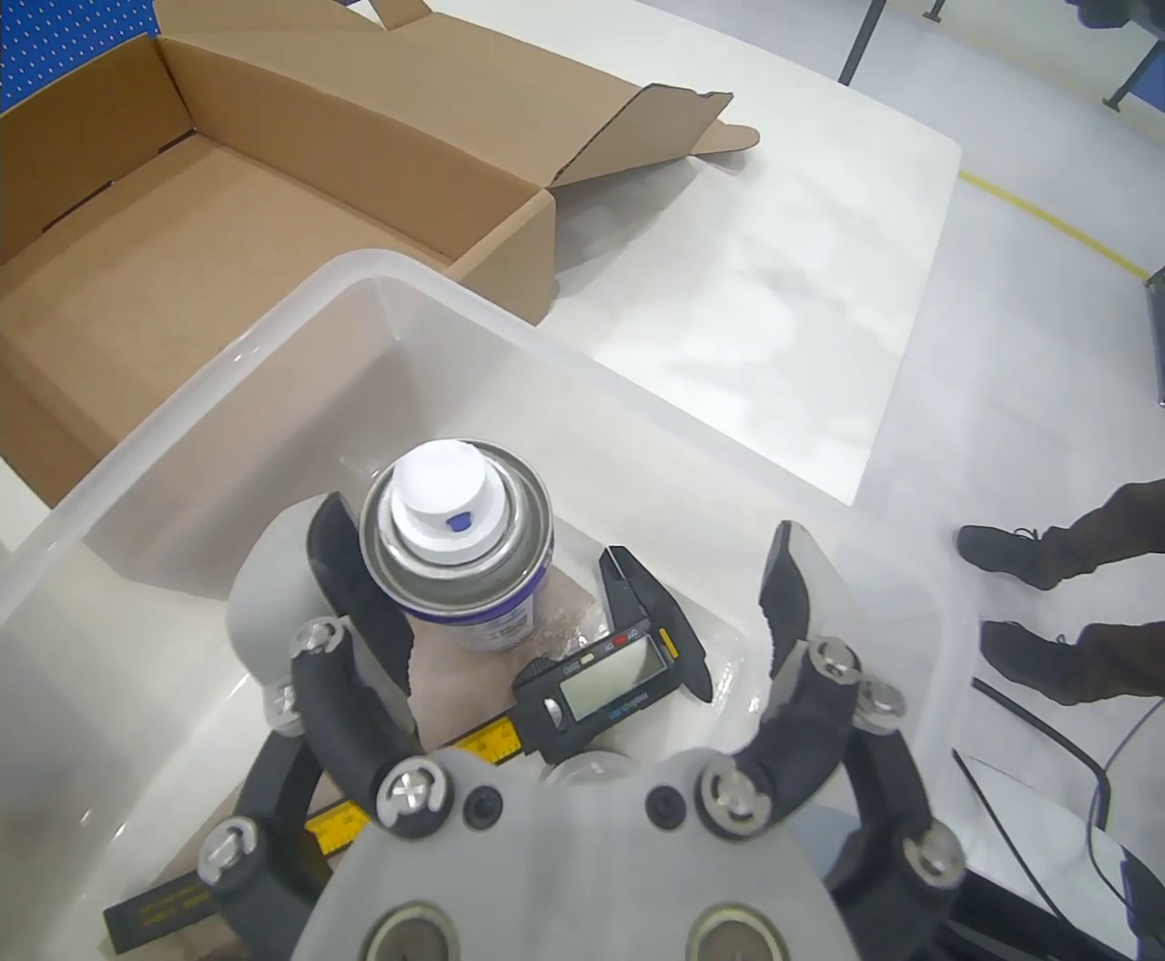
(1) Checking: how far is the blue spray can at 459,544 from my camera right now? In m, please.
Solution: Maybe 0.094 m.
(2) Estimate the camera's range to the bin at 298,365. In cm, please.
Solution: It's about 12.4 cm away.
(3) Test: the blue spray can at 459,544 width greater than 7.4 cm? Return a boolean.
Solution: false
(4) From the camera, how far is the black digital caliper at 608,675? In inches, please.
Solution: Roughly 6.5 in.
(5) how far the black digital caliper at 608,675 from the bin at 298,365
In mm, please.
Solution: The distance is about 147 mm.
